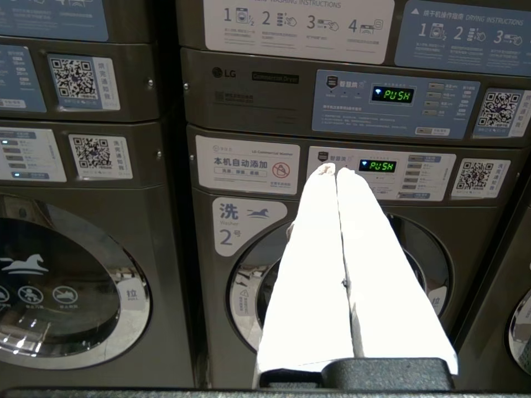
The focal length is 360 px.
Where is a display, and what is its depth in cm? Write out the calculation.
Position in the image: (386, 94)
Edges: (372, 93), (413, 96)
Span in the image = √((413 - 372)² + (96 - 93)²) = 41 px
Physical span ≈ 6.9 cm
Depth = focal length × physical span / span in the image = 360 × 6.9 / 41 = 60.6 cm
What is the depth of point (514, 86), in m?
0.60
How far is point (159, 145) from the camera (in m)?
0.67
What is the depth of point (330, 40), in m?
0.55
